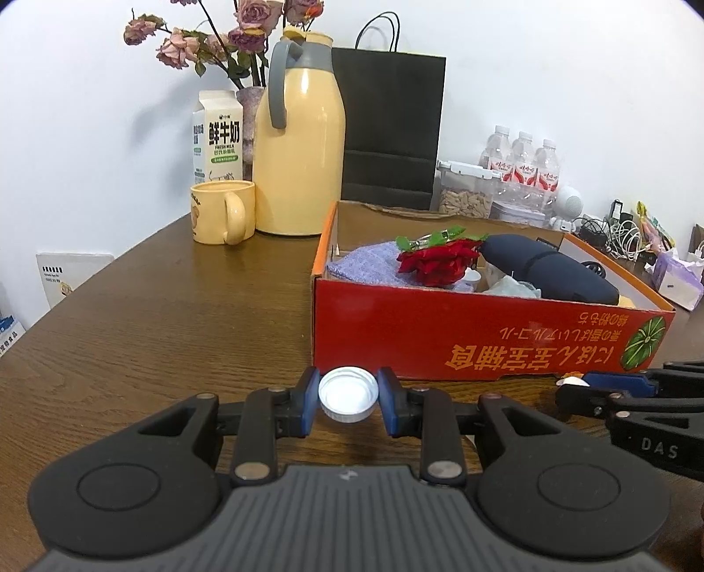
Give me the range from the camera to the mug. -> 39.7 cm.
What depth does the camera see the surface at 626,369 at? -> 21.5 cm.
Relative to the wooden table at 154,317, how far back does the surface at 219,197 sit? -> 13.3 cm.
